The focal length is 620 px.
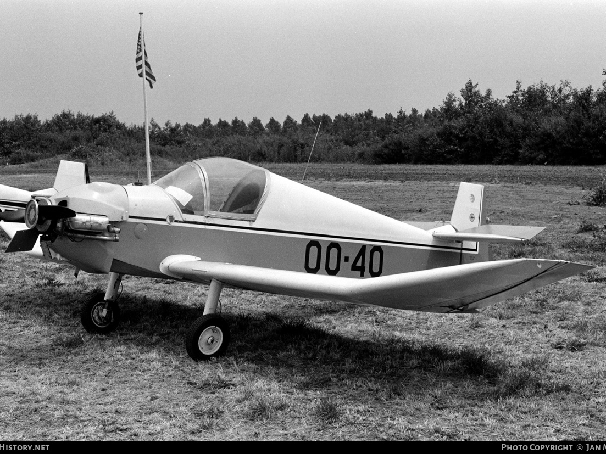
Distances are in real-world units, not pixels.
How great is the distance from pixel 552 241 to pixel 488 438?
753 centimetres

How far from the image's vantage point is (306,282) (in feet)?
16.9

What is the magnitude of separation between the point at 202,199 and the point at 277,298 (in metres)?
2.47

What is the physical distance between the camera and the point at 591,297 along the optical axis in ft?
24.3

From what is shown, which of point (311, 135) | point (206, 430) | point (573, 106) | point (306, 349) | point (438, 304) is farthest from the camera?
point (311, 135)

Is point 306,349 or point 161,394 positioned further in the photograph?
point 306,349

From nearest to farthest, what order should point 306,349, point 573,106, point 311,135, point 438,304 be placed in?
point 438,304 < point 306,349 < point 573,106 < point 311,135

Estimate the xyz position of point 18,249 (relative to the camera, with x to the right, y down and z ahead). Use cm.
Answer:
(-266, 21, 584)

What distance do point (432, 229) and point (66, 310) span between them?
441cm

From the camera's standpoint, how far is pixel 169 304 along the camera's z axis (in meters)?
7.50

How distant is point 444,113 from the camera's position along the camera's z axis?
191 ft

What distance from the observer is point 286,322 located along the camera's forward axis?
675 cm

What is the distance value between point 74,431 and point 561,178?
2085 centimetres

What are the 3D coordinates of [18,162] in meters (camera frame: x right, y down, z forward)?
(-18.96, -4.33, 41.69)

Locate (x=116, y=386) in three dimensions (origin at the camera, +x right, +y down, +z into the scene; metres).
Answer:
(-1.46, 1.25, 4.87)

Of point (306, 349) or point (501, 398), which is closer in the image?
point (501, 398)

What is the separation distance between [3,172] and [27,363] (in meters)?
31.6

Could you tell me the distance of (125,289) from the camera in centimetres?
839

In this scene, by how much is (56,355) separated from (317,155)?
37019 millimetres

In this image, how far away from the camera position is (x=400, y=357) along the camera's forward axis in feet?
18.4

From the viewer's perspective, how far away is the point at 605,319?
6.56 meters

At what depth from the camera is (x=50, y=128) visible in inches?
2036

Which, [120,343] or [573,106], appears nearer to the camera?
[120,343]
